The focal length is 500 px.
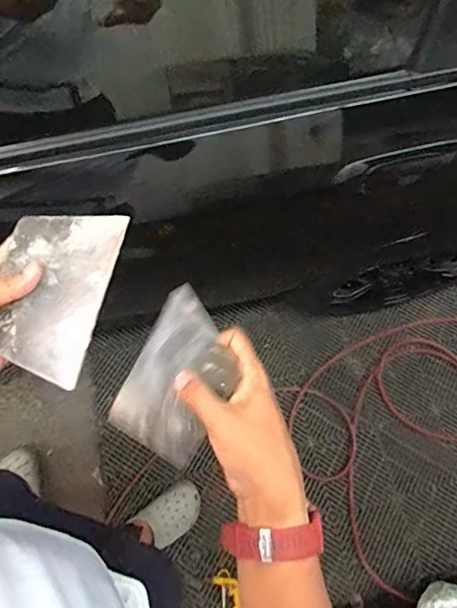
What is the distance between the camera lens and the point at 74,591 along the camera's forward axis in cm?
43.8

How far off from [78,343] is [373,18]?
1.364 meters

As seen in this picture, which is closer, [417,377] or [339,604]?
[339,604]

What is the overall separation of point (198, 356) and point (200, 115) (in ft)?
1.260

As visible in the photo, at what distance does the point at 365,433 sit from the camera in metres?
1.560

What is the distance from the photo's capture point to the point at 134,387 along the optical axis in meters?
0.491

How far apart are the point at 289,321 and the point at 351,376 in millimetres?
253

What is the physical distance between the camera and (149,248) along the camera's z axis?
1.040 metres

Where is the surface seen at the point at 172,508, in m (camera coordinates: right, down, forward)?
(-0.153, 0.551, 1.434)

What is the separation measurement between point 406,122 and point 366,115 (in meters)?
0.103

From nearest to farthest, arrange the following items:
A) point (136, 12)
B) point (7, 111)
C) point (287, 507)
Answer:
point (287, 507) → point (136, 12) → point (7, 111)

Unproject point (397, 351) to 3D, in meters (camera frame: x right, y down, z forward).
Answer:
(0.540, 0.143, 1.619)

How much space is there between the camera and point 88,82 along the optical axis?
3.277 ft

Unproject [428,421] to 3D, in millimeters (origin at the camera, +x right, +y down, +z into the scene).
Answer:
(618, 353, 1584)

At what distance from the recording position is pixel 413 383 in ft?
5.280

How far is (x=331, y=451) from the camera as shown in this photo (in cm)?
151.5

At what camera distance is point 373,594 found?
1.437 m

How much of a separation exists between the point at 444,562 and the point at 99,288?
1449 millimetres

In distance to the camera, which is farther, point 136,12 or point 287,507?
point 136,12

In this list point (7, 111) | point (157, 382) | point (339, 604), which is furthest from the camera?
point (339, 604)

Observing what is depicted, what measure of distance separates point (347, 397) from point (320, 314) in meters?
0.266

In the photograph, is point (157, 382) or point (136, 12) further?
point (136, 12)

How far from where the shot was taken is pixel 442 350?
5.378ft
